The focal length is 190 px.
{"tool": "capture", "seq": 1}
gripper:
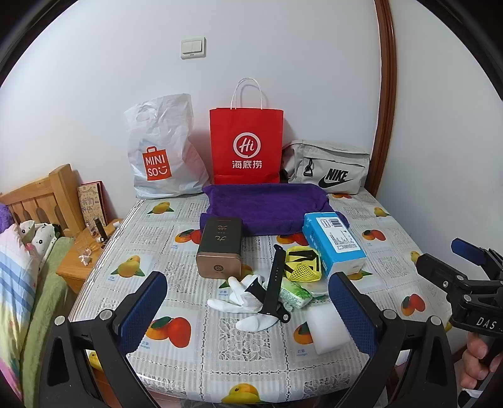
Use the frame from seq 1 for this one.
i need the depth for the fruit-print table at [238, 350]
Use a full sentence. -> Seen from the camera, the fruit-print table at [238, 350] lies at a depth of 0.239 m.
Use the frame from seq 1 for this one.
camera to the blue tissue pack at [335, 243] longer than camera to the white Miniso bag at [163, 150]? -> no
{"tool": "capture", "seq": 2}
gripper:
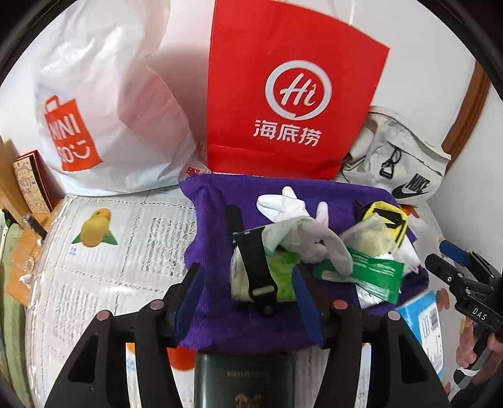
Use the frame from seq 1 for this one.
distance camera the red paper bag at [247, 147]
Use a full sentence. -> The distance from the camera to the red paper bag at [247, 147] is 0.583 m.
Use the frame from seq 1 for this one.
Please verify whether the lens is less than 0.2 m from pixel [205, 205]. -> no
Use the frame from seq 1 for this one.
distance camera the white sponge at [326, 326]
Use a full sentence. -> Relative to the camera, the white sponge at [326, 326] sits at a depth of 0.254 m.
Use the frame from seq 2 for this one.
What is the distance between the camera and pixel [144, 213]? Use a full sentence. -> Relative to the camera, pixel [144, 213] sits at a depth of 0.242 m.
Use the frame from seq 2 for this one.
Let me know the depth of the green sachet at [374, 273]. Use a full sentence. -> Seen from the camera, the green sachet at [374, 273] lies at a depth of 0.204 m.
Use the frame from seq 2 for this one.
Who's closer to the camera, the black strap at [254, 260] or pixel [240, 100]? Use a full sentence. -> Comparing the black strap at [254, 260] and pixel [240, 100], the smaller distance from the camera belongs to the black strap at [254, 260].
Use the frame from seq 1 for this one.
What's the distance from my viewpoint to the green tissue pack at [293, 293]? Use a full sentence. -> The camera is separated from the green tissue pack at [293, 293] by 0.281 m.
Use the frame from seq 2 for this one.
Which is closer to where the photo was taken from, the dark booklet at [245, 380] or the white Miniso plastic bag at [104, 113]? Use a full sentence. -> Looking at the dark booklet at [245, 380] and the white Miniso plastic bag at [104, 113], what sits nearer the lens is the dark booklet.
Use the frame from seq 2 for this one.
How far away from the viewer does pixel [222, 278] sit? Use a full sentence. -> In camera coordinates, pixel [222, 278] has a depth of 0.186 m.
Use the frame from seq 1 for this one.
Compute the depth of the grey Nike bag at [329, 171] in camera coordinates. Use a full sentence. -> Along the camera's viewing axis, the grey Nike bag at [329, 171] is 0.620 m out.
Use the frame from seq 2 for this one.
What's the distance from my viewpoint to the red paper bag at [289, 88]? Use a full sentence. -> The range from the camera to the red paper bag at [289, 88] is 0.195 m.
